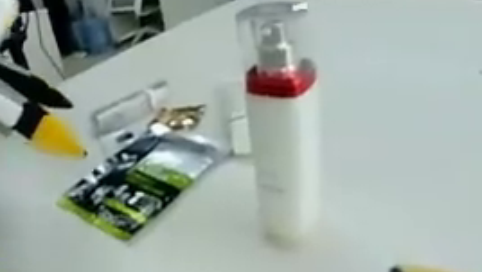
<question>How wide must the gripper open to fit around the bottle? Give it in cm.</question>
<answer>Approx. 4.3cm.</answer>
